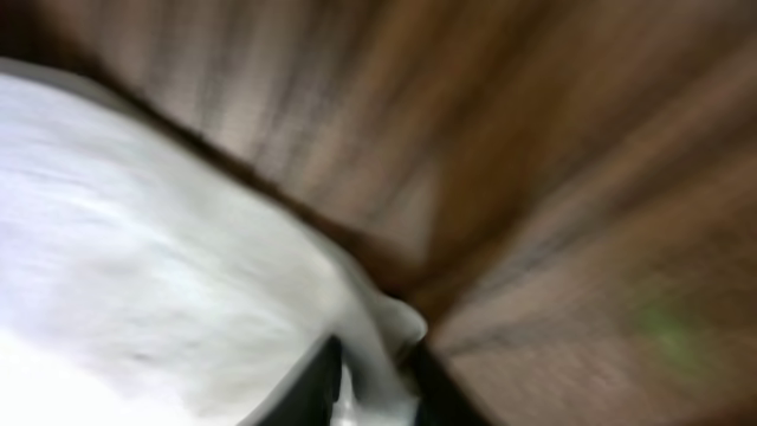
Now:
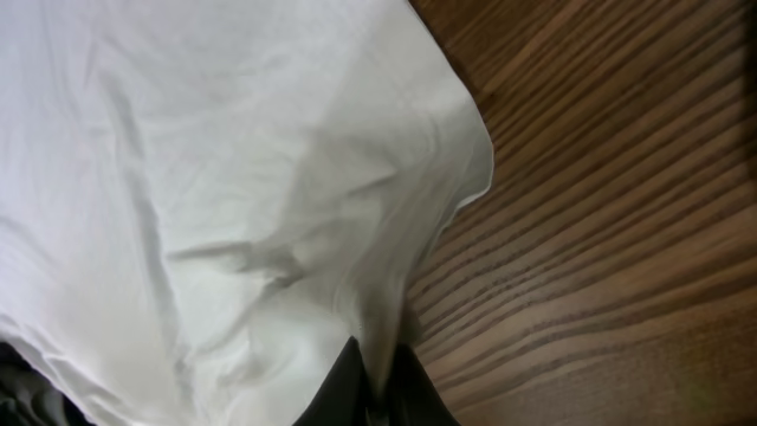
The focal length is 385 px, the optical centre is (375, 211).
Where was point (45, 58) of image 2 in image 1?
out of view
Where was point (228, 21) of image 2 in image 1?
out of view
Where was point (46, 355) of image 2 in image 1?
out of view
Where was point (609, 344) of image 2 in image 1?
[473, 335]
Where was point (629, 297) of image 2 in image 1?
[470, 236]
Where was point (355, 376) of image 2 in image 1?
on the gripper
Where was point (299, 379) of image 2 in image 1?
out of view
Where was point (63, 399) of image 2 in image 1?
out of view
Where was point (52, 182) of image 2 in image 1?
out of view
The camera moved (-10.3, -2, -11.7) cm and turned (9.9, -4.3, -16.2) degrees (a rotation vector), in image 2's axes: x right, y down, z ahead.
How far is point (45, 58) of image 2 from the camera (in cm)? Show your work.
Match in image 1: out of view, so can't triangulate
Depth ~ 25.3 cm
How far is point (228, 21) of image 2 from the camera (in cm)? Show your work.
Match in image 1: out of view, so can't triangulate
Depth ~ 19.4 cm
